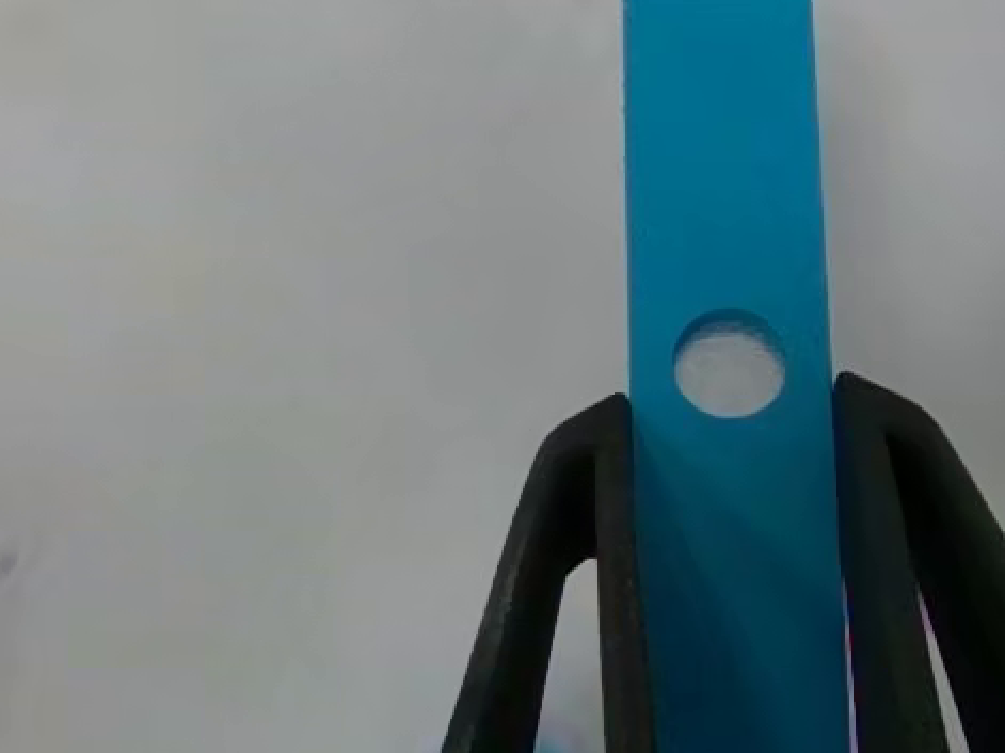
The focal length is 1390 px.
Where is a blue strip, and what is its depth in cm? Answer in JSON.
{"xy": [724, 135], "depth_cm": 15.0}
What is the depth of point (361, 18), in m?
0.227
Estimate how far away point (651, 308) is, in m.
0.147
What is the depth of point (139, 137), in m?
0.223
